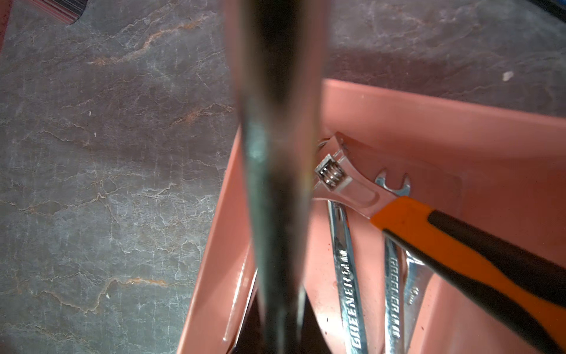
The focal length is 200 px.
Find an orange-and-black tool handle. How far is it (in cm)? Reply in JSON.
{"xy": [510, 280], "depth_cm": 7.3}
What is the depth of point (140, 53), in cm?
24.2
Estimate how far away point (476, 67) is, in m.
0.152
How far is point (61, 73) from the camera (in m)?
0.277
